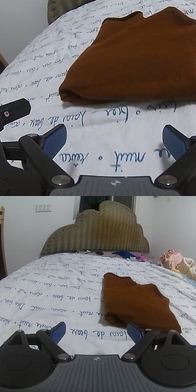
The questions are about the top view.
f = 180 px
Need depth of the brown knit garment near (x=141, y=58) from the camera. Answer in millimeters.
Approximately 227 mm.
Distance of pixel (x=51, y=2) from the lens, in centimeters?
Estimated at 114.9 cm.
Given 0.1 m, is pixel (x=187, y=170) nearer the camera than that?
yes
